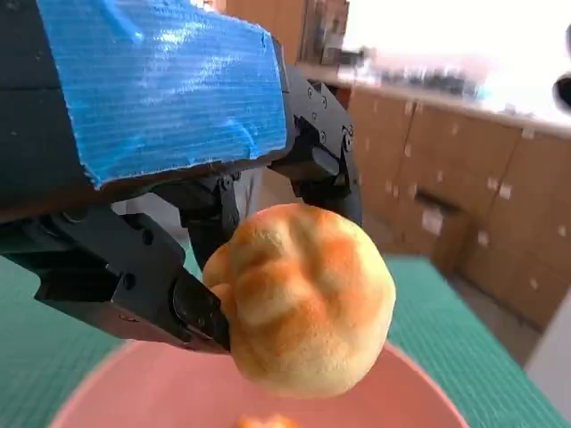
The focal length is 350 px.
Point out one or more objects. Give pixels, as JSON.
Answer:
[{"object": "bun", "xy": [304, 298]}]

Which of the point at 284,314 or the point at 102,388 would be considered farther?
the point at 102,388

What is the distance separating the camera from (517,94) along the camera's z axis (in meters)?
1.848

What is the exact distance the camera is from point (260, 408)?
0.252m

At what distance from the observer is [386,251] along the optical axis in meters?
2.061

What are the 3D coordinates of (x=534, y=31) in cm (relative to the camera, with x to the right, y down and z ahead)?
(126.7, -93.5, 175.4)

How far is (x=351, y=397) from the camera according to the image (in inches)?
9.57

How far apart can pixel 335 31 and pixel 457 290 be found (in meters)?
2.668

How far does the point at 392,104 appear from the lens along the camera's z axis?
2.246 metres

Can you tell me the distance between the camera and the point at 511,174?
1.572 m

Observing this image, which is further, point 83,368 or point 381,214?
point 381,214

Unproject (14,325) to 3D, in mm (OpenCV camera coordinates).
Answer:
(-243, 98, 312)

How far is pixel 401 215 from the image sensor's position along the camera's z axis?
1.955 metres

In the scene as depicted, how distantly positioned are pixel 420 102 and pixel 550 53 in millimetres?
623

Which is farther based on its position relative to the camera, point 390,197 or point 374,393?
point 390,197

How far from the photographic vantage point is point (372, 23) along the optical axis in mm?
2824

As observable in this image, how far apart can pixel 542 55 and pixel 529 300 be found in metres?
1.207

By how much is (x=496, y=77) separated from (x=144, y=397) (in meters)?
2.324
